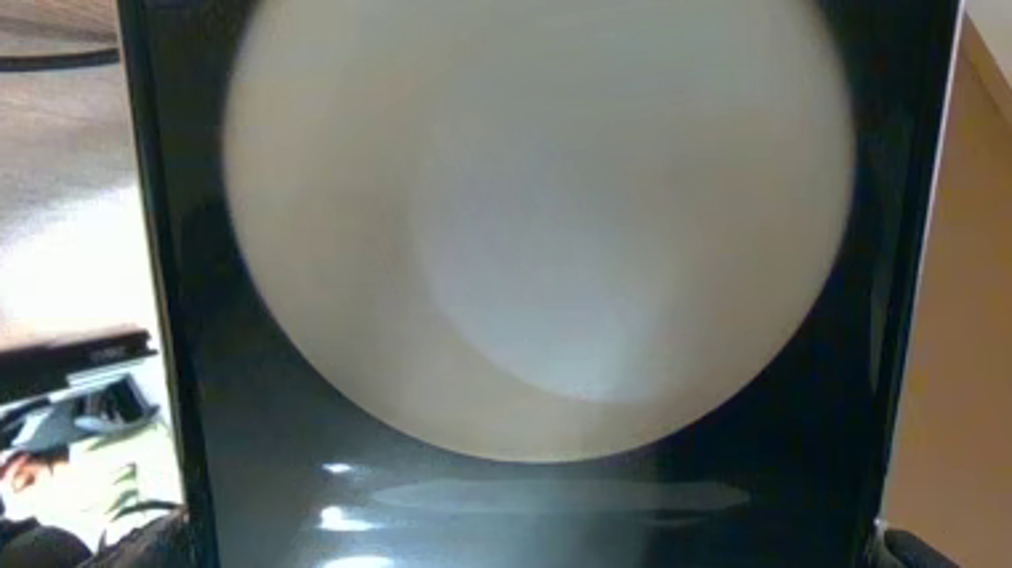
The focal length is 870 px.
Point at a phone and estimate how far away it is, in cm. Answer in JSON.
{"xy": [541, 22], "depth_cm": 7.3}
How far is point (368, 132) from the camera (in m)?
0.074
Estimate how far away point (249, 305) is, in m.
0.079
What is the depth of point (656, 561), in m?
0.089
